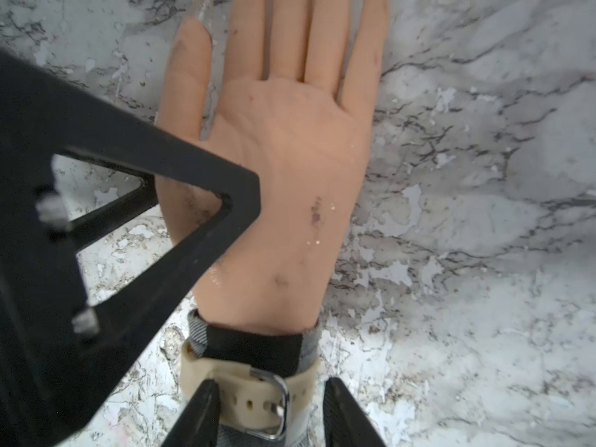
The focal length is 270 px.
gap fingertips the beige strap located at column 248, row 396:
0.3 in.
depth to the silver buckle located at column 278, row 409:
3.6 in.
